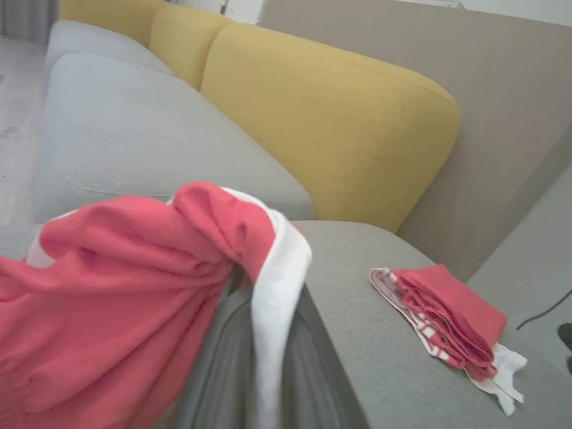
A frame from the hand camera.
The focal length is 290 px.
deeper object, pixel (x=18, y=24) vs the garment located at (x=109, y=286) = pixel (x=18, y=24)
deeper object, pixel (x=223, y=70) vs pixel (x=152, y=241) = pixel (x=223, y=70)
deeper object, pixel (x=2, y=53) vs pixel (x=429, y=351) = pixel (x=2, y=53)
